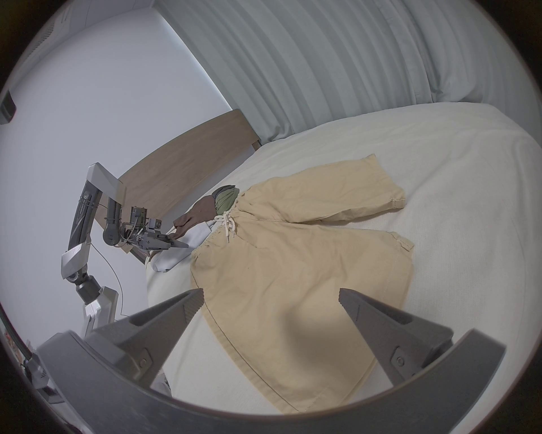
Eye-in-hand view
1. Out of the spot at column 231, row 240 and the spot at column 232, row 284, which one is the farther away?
the spot at column 231, row 240
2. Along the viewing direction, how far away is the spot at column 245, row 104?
~114.3 cm
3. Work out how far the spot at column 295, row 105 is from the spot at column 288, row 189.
~106.9 cm
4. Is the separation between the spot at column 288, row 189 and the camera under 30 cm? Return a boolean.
false
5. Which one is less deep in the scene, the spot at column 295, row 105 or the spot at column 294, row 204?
the spot at column 294, row 204
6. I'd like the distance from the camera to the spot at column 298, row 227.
~26.7 cm
